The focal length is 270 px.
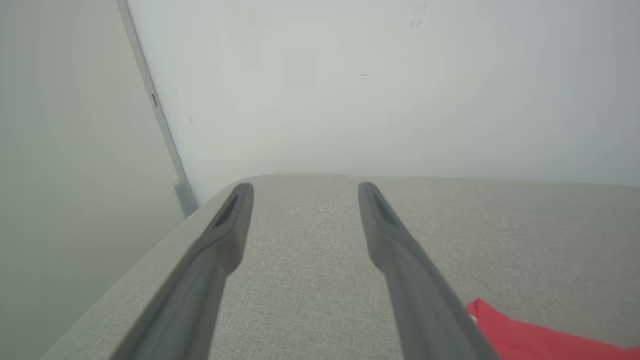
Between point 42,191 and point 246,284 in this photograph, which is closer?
point 246,284

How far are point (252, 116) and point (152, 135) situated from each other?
12.74 inches

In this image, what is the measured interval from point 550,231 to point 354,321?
0.852ft

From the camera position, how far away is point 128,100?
68.2 centimetres

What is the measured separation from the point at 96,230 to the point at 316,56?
2.275 feet

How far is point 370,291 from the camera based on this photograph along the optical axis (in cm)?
26.7

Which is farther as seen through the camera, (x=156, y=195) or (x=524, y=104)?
(x=156, y=195)

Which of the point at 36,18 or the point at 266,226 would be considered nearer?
the point at 266,226

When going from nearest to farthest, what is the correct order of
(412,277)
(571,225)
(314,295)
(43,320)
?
1. (412,277)
2. (314,295)
3. (571,225)
4. (43,320)

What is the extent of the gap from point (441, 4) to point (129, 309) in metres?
0.692

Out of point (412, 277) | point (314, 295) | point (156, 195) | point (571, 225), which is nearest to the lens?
point (412, 277)

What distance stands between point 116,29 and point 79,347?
710 mm

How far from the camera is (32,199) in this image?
50.6 cm

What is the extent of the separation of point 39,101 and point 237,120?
417 mm

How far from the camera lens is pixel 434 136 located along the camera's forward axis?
61.1cm

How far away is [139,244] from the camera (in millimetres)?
775

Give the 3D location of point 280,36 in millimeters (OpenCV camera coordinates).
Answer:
(-90, -335, 601)

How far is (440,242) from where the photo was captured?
31.4 centimetres

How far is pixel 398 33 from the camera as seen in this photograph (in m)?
0.535

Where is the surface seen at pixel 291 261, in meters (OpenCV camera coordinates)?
(-0.034, 0.096, 0.318)

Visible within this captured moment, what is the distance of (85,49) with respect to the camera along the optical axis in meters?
0.562

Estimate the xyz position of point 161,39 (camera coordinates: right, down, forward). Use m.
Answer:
(-0.425, -0.377, 0.680)

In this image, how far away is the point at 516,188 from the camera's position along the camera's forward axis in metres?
0.403
